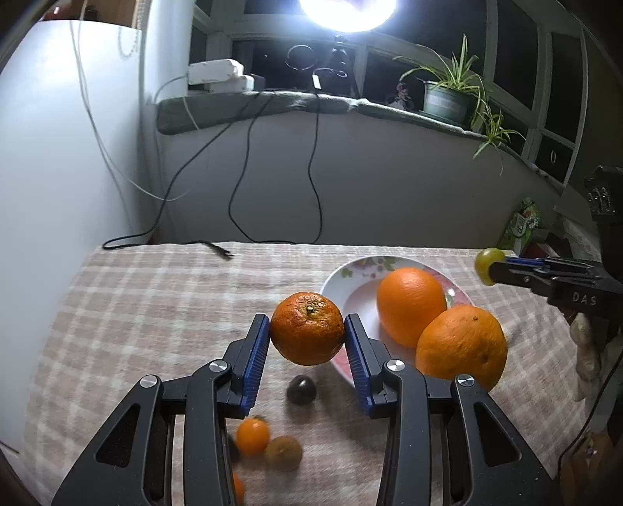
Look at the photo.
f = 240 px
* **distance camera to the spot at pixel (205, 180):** 491 millimeters
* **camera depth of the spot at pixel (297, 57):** 905 millimeters
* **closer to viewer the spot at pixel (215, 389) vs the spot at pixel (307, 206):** The spot at pixel (215, 389)
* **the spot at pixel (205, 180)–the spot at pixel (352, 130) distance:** 347 millimeters
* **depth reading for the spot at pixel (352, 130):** 463 millimeters
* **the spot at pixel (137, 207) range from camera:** 435 millimeters
